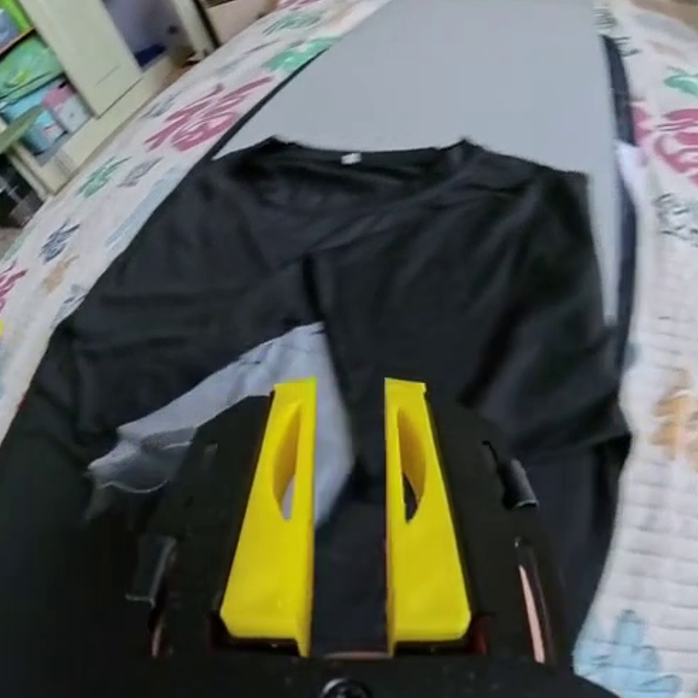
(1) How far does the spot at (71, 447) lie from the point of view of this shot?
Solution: 13.1 inches.
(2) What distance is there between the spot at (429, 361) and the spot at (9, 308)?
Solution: 27.3 inches.
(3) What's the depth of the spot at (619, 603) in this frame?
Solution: 7.6 inches.
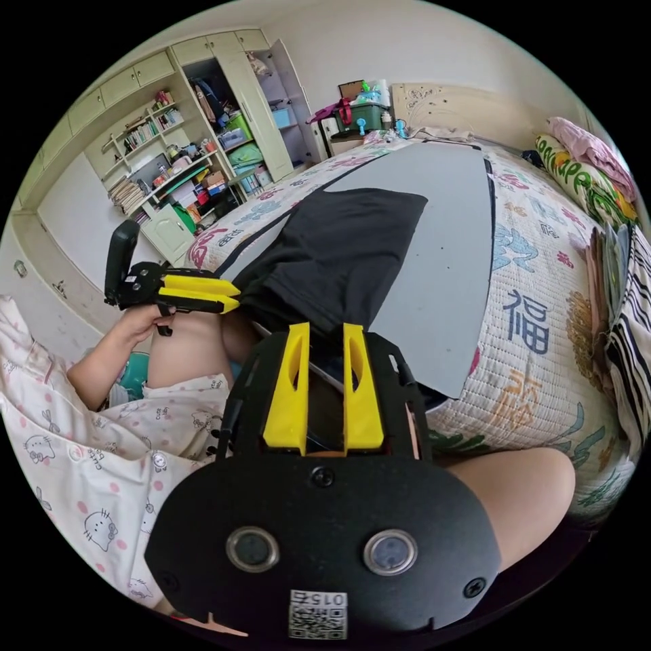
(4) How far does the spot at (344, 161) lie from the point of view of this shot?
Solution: 33.7 inches.
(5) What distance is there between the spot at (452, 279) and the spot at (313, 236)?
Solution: 9.5 inches.
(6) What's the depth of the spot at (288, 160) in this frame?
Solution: 90.2 inches.
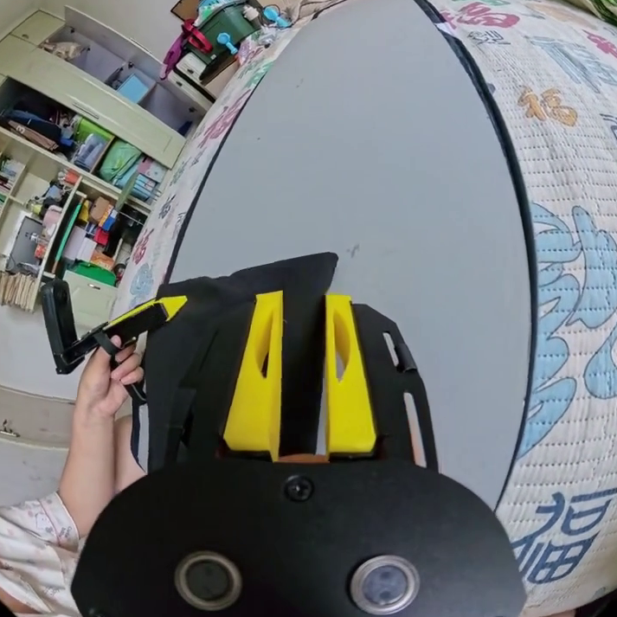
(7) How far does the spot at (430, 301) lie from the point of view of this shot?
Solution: 6.6 inches.
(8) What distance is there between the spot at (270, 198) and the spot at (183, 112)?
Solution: 134.9 inches.
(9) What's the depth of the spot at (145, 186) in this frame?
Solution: 83.8 inches.
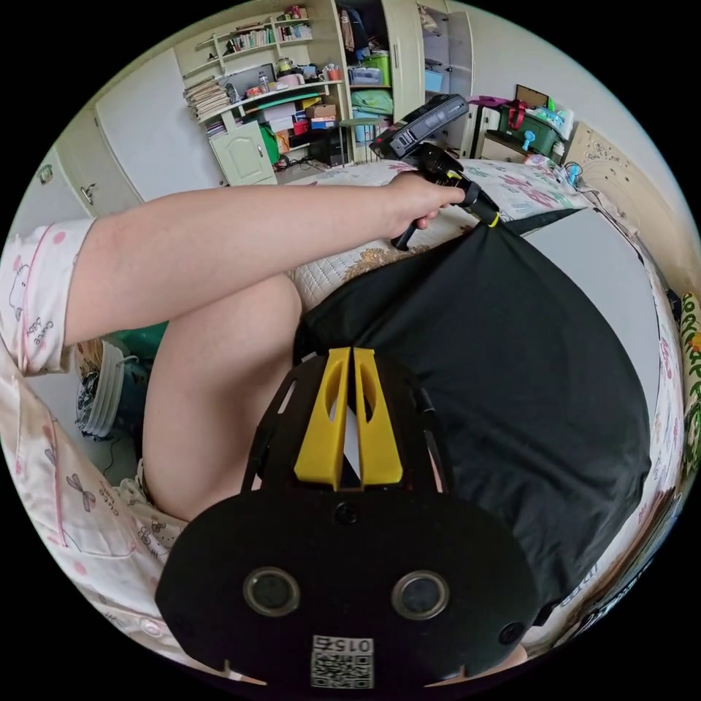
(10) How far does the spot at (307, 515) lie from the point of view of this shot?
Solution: 1.8 inches.
